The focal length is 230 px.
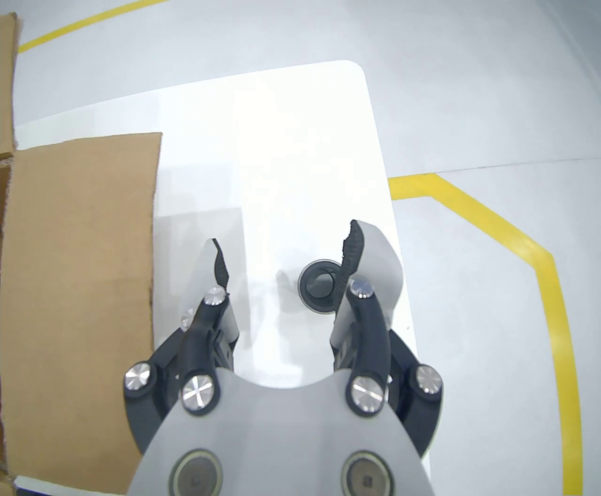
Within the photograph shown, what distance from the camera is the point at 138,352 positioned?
12.3 centimetres

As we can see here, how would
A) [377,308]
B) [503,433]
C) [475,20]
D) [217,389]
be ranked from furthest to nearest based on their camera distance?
[475,20] > [503,433] > [377,308] > [217,389]

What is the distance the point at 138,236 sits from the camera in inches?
5.24

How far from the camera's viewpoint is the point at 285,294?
281 millimetres

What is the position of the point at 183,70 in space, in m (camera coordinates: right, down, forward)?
(-0.586, -0.889, 1.141)

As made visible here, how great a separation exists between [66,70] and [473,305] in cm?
243.2

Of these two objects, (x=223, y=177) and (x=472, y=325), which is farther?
(x=472, y=325)

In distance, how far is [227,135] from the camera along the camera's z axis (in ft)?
1.057

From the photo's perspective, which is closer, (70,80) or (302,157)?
(302,157)

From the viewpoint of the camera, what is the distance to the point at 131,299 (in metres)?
0.127

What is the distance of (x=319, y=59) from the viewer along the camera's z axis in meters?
1.103

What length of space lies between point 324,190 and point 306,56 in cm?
119.0

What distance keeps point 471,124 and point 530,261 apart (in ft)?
2.120

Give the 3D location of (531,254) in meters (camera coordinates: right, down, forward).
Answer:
(0.943, 0.070, 0.806)

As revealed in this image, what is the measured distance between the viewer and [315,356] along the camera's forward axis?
0.265 meters

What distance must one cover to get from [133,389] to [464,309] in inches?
39.88

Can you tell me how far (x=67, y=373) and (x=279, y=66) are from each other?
4.490ft

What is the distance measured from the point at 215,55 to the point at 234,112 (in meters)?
1.188

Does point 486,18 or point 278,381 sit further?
point 486,18

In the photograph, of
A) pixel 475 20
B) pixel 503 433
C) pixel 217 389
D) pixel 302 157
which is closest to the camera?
pixel 217 389

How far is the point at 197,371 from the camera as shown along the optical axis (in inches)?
2.44

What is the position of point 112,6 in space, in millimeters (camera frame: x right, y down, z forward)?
(-1216, -1551, 1307)

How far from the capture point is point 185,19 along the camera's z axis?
4.054 ft
